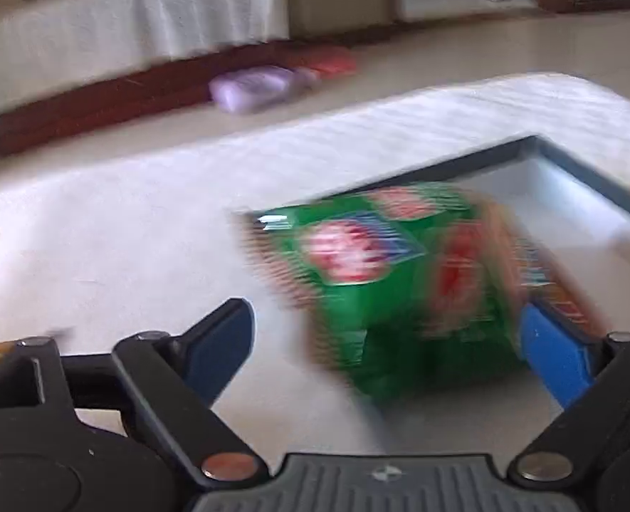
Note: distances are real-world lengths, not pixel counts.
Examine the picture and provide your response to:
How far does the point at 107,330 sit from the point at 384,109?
11.86 inches

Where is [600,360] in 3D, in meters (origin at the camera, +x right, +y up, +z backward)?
(0.056, -0.023, -0.094)

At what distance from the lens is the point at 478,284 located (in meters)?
0.19

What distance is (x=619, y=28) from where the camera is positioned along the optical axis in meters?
2.01

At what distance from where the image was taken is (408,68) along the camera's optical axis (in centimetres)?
184.1

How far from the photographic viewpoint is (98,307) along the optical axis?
298 millimetres

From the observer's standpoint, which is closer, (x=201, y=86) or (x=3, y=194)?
(x=3, y=194)

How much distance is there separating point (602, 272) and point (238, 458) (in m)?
0.24

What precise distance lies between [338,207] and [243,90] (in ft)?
5.07

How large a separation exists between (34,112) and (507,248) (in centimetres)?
188.9

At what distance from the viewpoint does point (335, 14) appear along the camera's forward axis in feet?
6.65

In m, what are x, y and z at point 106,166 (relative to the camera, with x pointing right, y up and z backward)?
(-0.189, 0.074, -0.446)

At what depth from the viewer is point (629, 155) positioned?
0.33m

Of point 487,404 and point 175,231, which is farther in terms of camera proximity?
point 175,231

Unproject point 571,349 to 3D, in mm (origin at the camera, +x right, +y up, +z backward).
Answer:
(53, -21, -102)

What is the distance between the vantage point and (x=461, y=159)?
0.29 meters

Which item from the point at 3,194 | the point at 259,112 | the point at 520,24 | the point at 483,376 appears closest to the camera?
the point at 483,376

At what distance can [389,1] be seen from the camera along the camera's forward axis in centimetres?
203.7

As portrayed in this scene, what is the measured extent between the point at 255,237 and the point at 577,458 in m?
0.17

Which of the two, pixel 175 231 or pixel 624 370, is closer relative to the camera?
pixel 624 370

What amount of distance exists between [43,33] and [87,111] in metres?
0.33

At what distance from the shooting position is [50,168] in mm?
1599

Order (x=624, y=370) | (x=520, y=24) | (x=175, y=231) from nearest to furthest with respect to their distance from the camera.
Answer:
(x=624, y=370) → (x=175, y=231) → (x=520, y=24)
